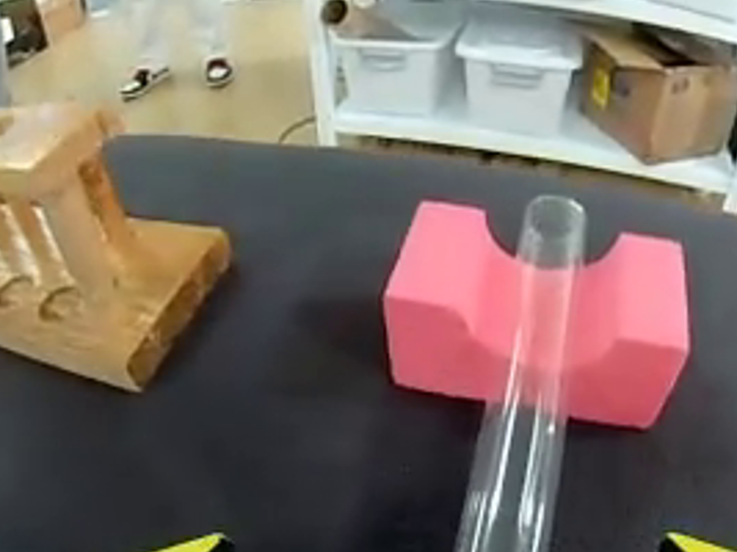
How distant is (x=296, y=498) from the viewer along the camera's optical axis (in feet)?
0.48

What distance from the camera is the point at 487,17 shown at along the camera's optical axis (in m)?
1.48

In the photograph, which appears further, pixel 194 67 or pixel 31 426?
pixel 194 67

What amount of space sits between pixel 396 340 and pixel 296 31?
285.4 cm

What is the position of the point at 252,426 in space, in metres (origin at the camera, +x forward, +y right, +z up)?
(0.166, -0.035, -0.043)

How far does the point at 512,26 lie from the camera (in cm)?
143.4

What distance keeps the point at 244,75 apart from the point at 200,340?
2.37 meters

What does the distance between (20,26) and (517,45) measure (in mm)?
3537

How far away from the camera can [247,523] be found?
0.14 m

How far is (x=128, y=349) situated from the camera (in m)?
0.17

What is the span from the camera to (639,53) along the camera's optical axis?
1.20m

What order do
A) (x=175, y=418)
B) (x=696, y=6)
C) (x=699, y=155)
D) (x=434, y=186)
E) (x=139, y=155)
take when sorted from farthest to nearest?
(x=699, y=155)
(x=696, y=6)
(x=139, y=155)
(x=434, y=186)
(x=175, y=418)

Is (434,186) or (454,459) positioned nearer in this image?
(454,459)

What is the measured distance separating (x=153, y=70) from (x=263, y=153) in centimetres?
243.0

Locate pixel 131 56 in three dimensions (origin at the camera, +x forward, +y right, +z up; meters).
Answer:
(2.766, -1.283, 1.170)

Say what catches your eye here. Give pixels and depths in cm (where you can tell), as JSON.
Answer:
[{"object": "test tube", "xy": [512, 412]}, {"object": "pink block", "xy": [611, 329], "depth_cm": 13.6}]

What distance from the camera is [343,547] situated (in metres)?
0.14

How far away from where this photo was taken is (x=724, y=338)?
17.5 centimetres
